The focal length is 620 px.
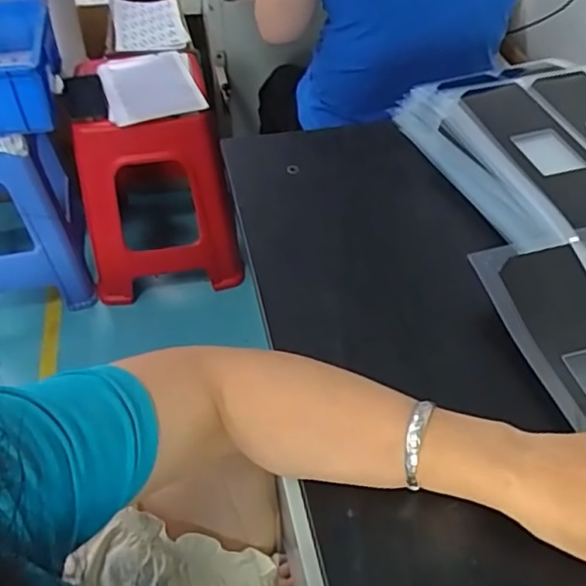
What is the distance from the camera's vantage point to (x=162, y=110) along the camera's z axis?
4.164 ft

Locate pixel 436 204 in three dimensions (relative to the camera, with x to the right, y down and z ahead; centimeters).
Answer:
(14.3, -8.8, 62.0)

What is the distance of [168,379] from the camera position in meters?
0.42

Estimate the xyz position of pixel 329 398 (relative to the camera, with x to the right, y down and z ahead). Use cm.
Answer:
(2.5, 7.2, 42.2)

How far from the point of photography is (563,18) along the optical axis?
1500mm

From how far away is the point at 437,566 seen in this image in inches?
16.19

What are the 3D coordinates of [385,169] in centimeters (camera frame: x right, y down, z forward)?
(9.6, -12.8, 64.5)

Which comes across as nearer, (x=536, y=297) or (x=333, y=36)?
(x=536, y=297)

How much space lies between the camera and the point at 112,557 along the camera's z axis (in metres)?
0.50

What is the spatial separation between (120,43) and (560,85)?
1176 millimetres

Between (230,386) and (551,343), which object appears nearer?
(230,386)

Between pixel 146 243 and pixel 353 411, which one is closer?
pixel 353 411

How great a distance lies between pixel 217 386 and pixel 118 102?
3.472 ft

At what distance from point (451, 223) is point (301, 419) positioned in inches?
10.66

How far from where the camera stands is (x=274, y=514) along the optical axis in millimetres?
557

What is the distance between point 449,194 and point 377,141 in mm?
100

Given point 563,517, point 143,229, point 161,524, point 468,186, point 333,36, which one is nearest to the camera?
point 563,517

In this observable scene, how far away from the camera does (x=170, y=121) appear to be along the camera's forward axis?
48.86 inches

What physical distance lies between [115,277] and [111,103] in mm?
391

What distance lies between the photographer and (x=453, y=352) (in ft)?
1.71

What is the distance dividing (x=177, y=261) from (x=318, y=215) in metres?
0.92

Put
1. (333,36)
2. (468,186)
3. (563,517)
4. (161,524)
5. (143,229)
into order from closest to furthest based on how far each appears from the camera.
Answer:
(563,517), (161,524), (468,186), (333,36), (143,229)

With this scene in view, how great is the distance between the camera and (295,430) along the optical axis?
0.42 m
